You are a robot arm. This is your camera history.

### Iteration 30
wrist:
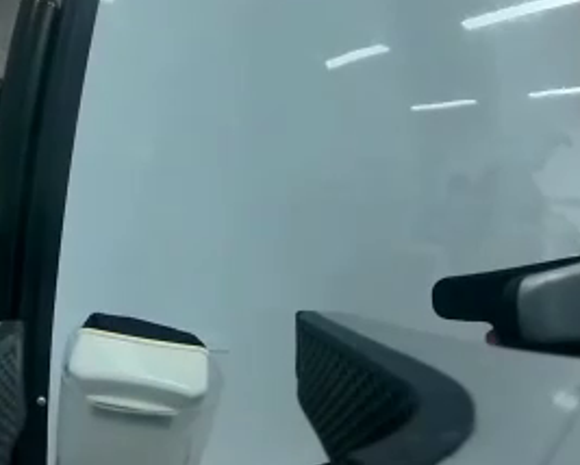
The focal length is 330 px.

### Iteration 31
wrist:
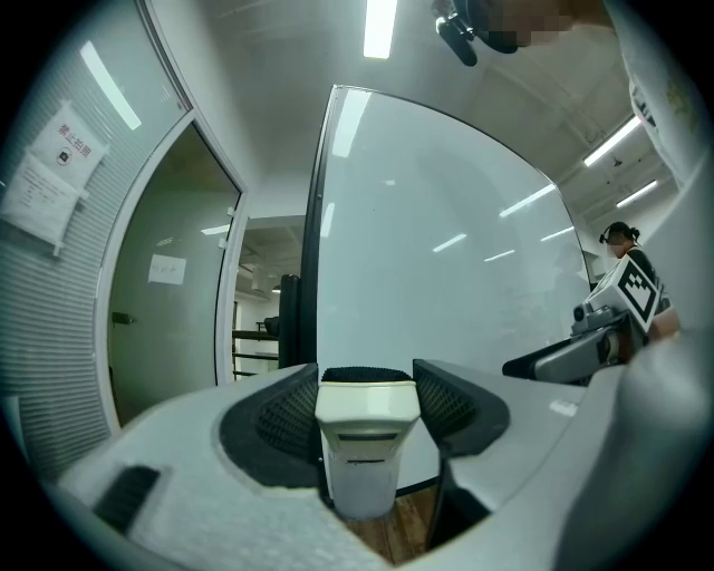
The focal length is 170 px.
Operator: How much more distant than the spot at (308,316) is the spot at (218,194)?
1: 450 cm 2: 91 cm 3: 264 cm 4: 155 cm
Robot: 2
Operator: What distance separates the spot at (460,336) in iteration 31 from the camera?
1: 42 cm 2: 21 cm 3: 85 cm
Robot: 2
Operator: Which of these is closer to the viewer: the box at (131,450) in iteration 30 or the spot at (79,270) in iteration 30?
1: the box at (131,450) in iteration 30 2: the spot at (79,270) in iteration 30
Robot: 1
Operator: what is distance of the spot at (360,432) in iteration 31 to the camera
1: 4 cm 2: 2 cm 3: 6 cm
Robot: 3
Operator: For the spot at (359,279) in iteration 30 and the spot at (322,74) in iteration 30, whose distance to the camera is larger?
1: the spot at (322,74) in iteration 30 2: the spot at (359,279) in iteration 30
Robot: 2
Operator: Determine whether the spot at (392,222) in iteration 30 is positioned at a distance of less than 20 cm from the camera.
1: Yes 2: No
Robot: 2
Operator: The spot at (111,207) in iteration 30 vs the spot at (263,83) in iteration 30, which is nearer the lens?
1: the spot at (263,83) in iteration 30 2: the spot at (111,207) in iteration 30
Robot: 2
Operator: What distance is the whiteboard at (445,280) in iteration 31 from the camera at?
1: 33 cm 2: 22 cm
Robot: 2
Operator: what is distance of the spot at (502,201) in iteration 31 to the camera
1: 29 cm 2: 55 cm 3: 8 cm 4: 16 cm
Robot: 1
